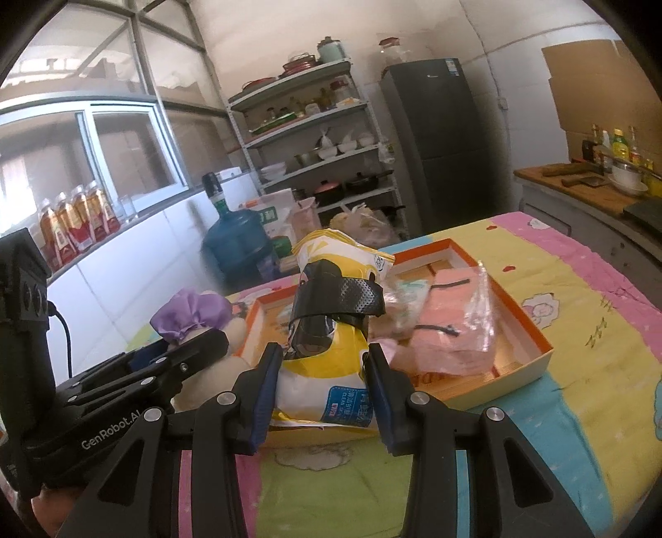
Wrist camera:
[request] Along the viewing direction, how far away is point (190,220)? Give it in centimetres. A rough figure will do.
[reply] around 95 cm
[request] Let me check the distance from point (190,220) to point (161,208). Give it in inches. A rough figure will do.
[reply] around 7 in
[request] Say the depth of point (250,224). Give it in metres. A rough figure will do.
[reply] around 0.98 m
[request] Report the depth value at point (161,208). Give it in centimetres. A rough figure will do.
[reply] around 78 cm
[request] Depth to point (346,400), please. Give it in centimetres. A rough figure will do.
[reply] around 9 cm
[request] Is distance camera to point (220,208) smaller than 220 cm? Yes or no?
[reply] yes
